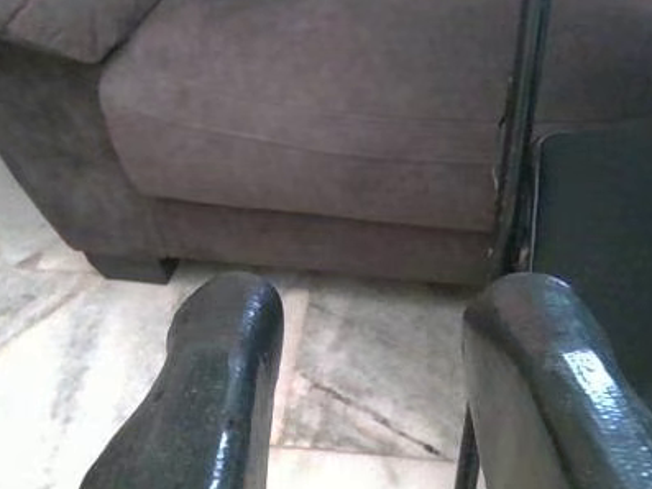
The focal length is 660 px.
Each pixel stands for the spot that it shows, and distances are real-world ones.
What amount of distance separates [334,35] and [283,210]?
0.218 metres

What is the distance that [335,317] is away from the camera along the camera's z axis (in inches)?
37.63

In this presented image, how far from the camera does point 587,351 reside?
0.243 ft

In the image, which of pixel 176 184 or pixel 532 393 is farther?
pixel 176 184

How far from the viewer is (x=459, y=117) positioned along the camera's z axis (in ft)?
2.191

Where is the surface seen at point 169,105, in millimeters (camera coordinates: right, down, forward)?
(-170, -151, 734)

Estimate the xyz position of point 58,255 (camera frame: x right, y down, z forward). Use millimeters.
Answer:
(-443, 19, 1097)

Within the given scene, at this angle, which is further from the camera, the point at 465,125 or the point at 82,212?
the point at 82,212

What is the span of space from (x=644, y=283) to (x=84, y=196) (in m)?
0.694

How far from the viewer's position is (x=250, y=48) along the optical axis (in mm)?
718

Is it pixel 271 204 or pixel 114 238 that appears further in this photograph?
pixel 114 238

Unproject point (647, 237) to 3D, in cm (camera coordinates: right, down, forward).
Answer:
(24.1, -0.5, 49.6)

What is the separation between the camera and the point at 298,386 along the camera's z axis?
879mm

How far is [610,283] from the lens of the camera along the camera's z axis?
466 millimetres

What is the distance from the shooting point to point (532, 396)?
0.072 meters

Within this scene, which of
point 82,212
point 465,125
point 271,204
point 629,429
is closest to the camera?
point 629,429

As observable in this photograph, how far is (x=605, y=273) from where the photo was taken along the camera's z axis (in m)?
0.474

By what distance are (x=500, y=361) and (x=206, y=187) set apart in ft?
2.417

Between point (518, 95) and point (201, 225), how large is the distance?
489mm

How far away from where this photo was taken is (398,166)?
28.01 inches

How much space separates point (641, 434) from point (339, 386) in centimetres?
83.0

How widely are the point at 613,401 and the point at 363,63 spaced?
655mm

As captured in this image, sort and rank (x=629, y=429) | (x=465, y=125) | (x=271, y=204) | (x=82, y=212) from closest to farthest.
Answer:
(x=629, y=429) < (x=465, y=125) < (x=271, y=204) < (x=82, y=212)
